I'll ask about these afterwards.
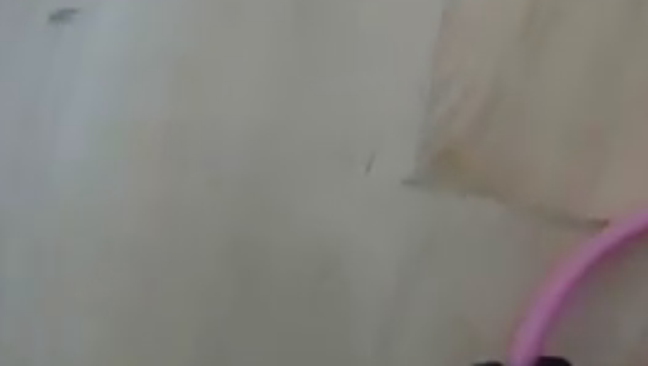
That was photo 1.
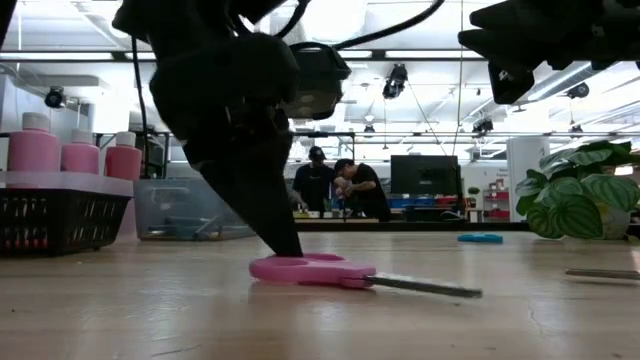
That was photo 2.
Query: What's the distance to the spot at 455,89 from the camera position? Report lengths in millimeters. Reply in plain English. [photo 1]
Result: 116 mm, roughly.
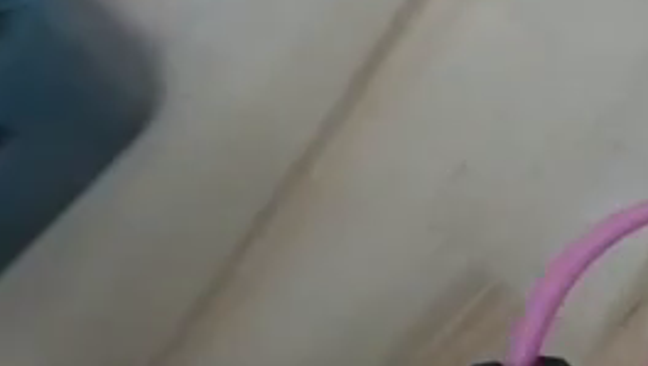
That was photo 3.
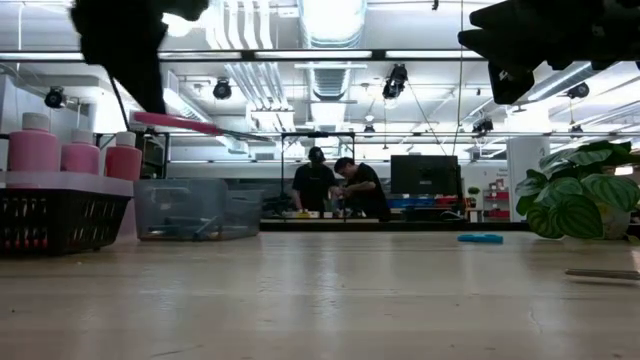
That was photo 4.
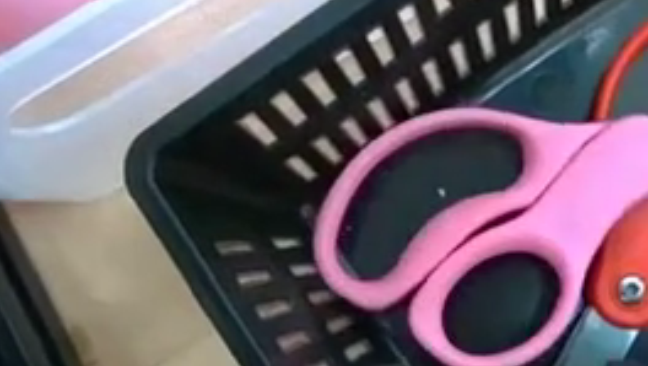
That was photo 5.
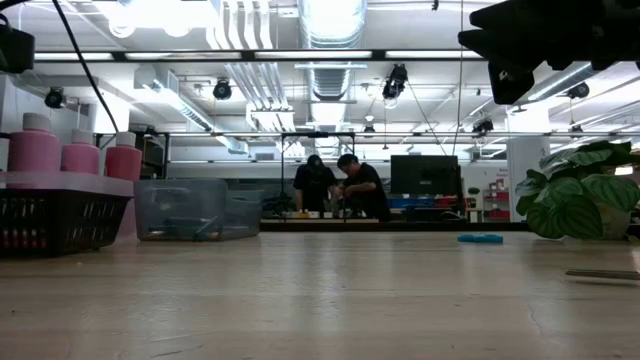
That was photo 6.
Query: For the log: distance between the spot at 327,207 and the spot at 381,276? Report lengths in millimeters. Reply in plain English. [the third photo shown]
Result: Estimated: 26 mm.
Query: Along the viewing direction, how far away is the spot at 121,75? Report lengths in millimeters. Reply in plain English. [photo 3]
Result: Looks like 255 mm.
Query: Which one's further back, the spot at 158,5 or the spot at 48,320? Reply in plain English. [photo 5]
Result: the spot at 48,320
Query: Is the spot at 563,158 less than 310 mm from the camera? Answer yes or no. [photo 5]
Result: Yes.
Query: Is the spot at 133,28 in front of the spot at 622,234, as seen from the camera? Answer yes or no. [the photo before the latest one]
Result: Yes.
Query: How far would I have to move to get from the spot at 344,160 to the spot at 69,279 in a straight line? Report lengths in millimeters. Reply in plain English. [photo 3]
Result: It comes to 93 mm.
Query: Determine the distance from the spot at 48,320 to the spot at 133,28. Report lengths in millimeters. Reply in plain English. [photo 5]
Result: approx 93 mm
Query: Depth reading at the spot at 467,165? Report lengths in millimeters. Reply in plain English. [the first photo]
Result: Maybe 114 mm.
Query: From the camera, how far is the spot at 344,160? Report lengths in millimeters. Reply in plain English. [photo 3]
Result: Close to 239 mm.
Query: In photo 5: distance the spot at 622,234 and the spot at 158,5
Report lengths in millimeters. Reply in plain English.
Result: roughly 100 mm
